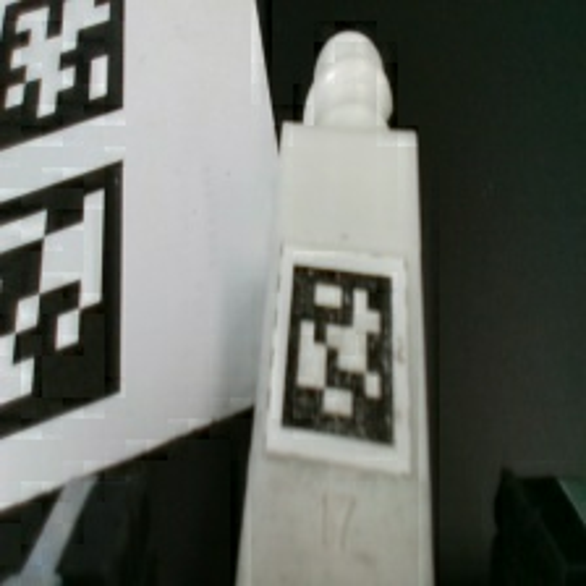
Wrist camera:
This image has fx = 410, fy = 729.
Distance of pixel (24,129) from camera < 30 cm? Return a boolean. True
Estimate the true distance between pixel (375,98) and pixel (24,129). 11.9 cm.
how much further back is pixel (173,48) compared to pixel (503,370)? 4.7 cm.
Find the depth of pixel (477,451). 9.9 cm.
